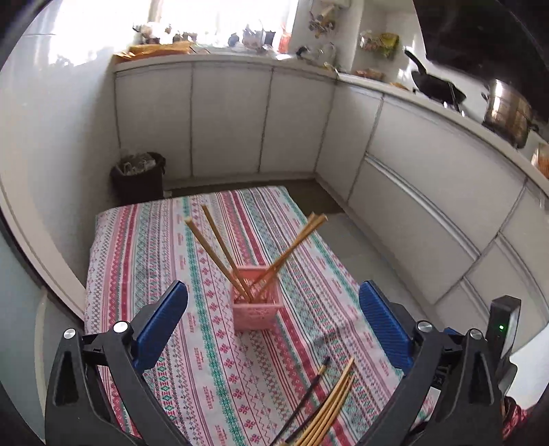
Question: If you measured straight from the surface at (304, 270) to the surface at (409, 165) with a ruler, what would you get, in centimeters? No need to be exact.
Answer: ~67 centimeters

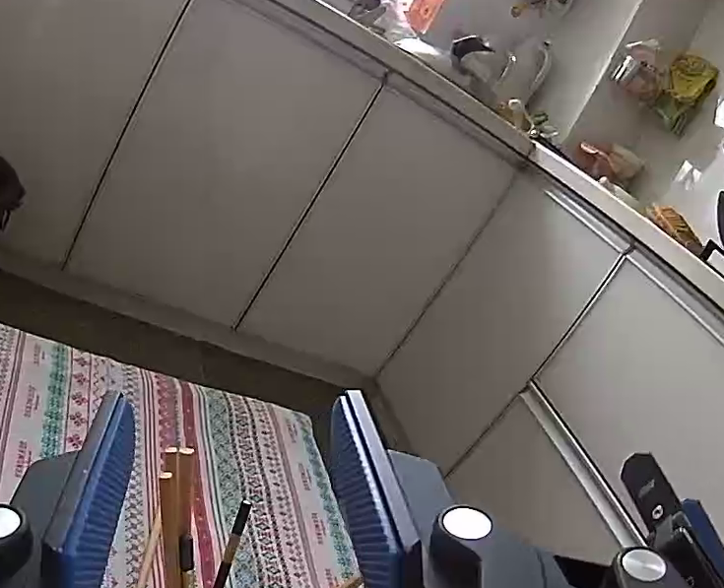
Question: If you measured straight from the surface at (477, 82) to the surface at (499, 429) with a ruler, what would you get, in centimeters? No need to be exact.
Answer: ~79 centimeters

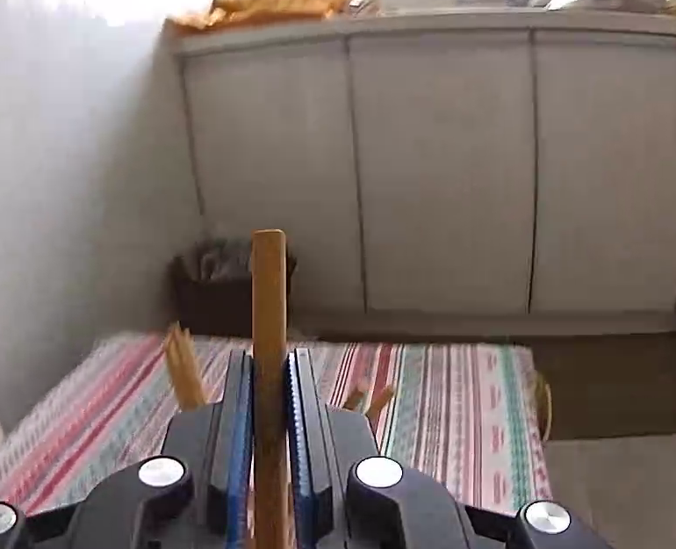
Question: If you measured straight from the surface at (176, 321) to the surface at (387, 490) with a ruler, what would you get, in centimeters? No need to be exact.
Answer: ~120 centimeters

